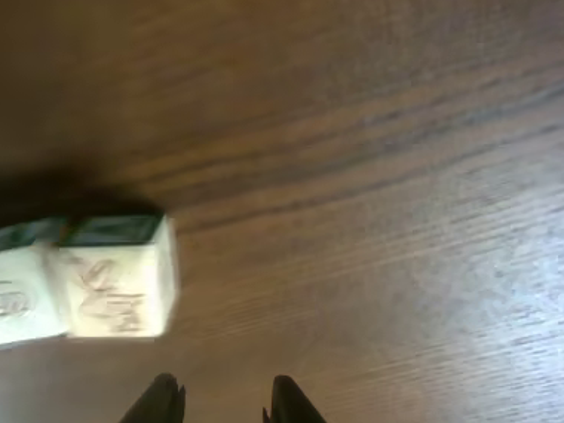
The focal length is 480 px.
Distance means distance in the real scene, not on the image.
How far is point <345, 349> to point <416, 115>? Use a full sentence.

distance from point <345, 349> to point <416, 115> is roughly 3.4 inches

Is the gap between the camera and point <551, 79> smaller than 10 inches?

yes

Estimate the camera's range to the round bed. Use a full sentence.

I can't answer that: there isn't a round bed in the photo.

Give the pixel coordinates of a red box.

I don't see a red box.

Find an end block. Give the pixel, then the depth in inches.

<115, 278>, 5.3 inches

